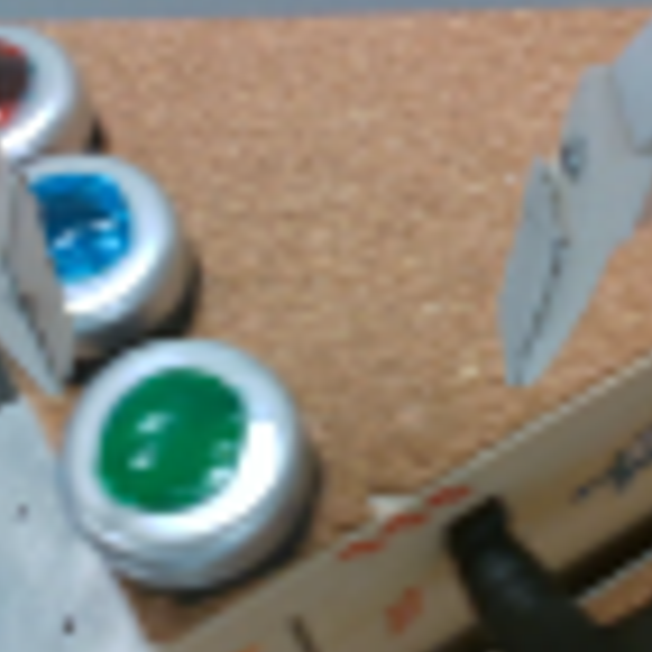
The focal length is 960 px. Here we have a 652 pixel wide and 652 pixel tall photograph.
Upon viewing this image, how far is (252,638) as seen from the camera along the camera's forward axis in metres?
0.30

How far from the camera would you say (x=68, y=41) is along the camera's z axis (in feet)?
1.30

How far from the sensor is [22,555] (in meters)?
0.74

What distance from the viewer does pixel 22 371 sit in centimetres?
31.4

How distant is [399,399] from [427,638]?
19.4cm

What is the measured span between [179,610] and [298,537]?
0.128ft

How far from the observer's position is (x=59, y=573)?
73.3 centimetres

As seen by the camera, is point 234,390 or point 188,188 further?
point 188,188

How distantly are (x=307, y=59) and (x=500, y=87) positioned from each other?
0.07 metres

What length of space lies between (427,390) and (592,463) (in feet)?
0.33

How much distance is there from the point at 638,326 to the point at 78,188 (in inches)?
7.04

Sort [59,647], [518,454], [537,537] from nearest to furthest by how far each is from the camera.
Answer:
[518,454], [537,537], [59,647]

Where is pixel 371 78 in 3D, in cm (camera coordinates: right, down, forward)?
(1.7, -9.5, 36.9)

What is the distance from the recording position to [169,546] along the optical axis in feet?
0.81

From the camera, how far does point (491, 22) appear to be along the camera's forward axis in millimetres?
377

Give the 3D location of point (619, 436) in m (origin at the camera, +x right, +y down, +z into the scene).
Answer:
(0.107, 0.040, 0.355)

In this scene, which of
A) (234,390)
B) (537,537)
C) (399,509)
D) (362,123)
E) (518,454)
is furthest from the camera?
(537,537)

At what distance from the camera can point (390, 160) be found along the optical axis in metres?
0.35

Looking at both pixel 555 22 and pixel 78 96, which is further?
pixel 555 22

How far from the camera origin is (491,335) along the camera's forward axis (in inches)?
12.07

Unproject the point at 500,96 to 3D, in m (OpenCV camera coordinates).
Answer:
(0.064, -0.085, 0.357)

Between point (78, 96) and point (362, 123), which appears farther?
point (362, 123)

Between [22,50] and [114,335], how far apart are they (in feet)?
0.39
